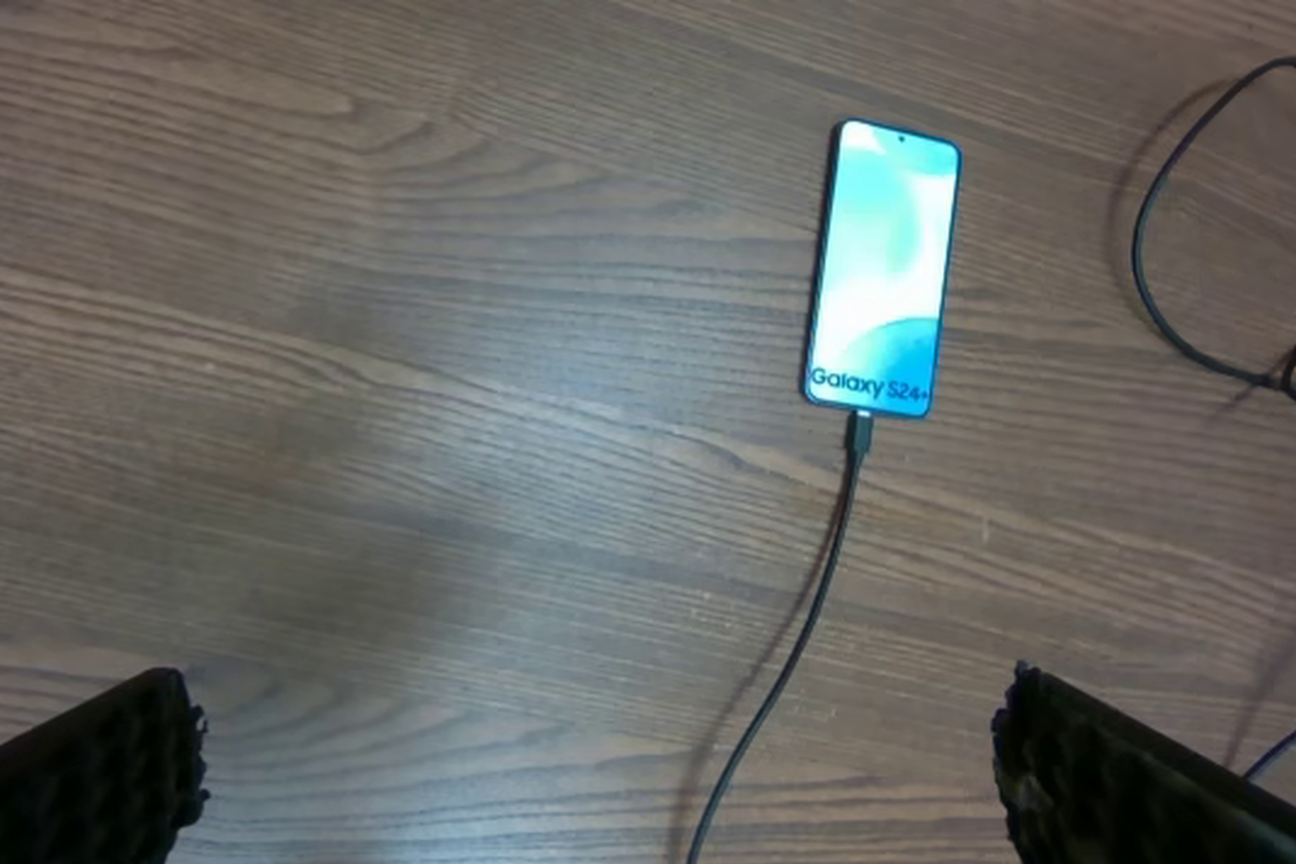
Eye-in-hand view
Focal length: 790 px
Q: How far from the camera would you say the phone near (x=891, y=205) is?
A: About 43.1 centimeters.
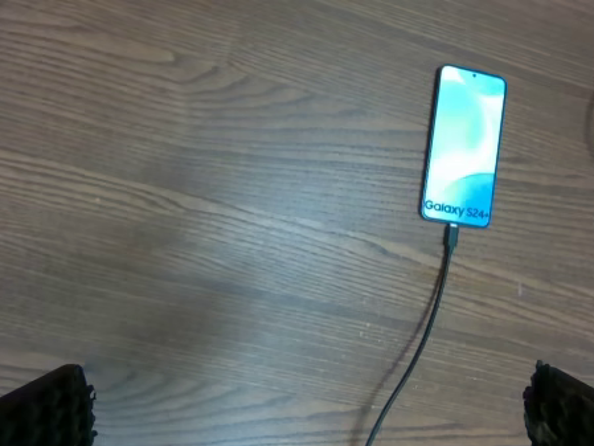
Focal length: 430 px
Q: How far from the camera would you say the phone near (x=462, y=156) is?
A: About 42.9 centimeters.
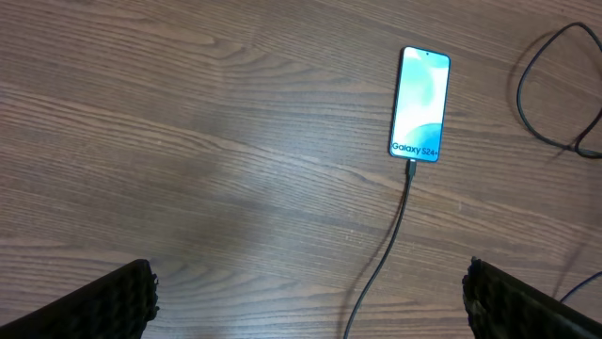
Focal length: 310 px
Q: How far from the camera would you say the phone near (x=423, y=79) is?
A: About 43.1 centimeters.
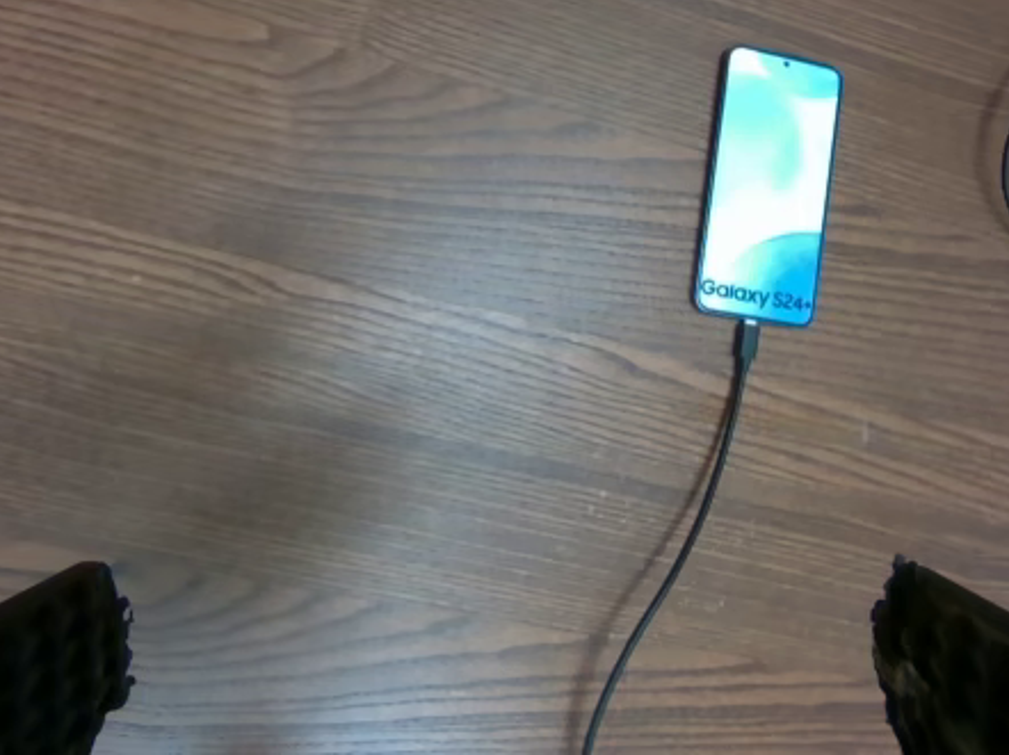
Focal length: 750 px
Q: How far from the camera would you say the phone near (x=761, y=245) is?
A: About 42.9 centimeters.
